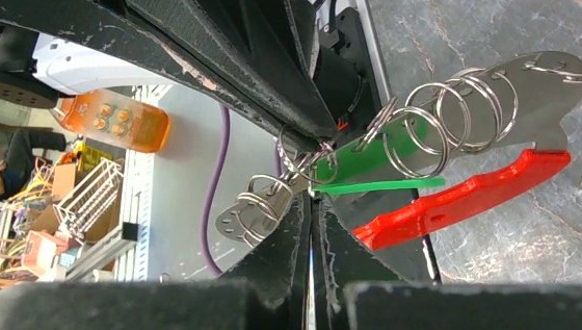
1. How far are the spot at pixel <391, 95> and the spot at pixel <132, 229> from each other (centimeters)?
Around 50.4 centimeters
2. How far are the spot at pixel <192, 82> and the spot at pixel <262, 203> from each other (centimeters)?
Around 5.0 centimeters
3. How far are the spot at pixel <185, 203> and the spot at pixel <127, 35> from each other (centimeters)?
Around 52.2 centimeters
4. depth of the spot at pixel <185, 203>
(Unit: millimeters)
Around 645 millimeters
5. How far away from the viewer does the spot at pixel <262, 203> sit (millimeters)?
Around 169 millimeters
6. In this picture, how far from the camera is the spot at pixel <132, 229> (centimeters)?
Around 73.6 centimeters
